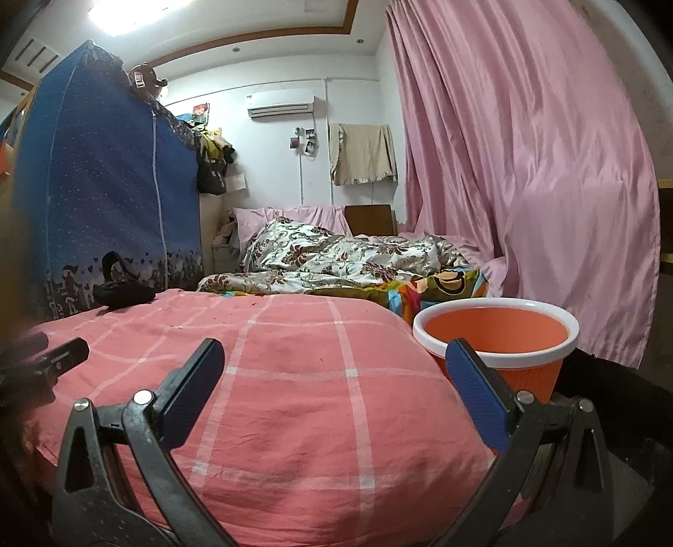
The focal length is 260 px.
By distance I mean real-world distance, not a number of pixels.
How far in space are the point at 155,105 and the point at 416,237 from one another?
212.7 centimetres

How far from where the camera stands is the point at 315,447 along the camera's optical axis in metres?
0.14

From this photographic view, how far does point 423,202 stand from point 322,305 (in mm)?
1824

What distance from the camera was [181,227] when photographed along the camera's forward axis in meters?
1.56

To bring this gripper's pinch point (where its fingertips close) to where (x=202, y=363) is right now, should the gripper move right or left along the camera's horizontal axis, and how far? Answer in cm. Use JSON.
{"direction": "left", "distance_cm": 5.1}

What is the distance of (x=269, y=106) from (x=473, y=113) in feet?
7.62

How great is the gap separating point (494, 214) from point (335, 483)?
139.7 centimetres

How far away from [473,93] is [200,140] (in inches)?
86.69

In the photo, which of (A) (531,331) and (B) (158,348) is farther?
(A) (531,331)

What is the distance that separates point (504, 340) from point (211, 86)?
3.93 meters

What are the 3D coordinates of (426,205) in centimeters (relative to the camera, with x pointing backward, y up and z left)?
(-176.3, 44.9, -69.7)

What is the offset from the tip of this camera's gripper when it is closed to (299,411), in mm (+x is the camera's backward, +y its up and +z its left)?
(-42, -72, 25)

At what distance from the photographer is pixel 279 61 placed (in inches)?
103.11

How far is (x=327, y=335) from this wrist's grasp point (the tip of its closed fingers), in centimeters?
14.9

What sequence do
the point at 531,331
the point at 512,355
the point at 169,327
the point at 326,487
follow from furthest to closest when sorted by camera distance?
the point at 531,331 → the point at 169,327 → the point at 512,355 → the point at 326,487

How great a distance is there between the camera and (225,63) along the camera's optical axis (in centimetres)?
254.7

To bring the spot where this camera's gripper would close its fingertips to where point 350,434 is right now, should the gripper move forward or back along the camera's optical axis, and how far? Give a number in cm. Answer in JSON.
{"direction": "forward", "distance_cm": 2.1}

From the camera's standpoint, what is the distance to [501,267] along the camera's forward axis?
712 mm

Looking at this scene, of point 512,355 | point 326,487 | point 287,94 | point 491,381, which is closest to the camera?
point 491,381

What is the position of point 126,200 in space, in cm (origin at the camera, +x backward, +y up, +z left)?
(-93.3, 32.6, 99.7)

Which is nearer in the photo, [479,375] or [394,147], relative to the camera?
[479,375]

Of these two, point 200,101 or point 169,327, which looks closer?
point 169,327

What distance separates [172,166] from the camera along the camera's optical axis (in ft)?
4.74

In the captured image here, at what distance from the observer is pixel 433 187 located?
1.65 meters

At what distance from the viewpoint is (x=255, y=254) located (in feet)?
4.91

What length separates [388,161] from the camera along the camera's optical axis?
8.832 ft

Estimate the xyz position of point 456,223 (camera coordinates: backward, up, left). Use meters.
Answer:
(-1.568, 0.290, -0.837)
